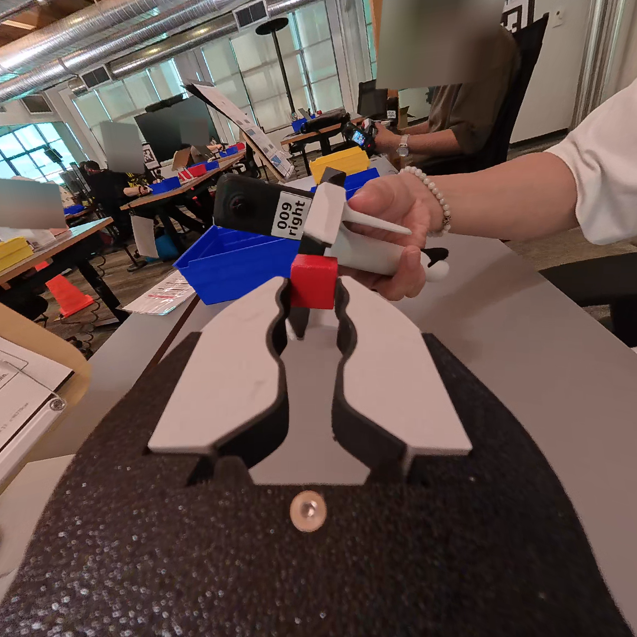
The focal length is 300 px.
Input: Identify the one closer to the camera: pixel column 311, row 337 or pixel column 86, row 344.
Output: pixel column 311, row 337
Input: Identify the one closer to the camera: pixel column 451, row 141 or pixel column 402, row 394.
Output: pixel column 402, row 394
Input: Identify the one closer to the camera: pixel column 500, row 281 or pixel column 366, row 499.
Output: pixel column 366, row 499
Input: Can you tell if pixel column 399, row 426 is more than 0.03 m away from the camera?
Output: yes
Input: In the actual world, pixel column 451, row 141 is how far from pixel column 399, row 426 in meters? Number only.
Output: 1.239
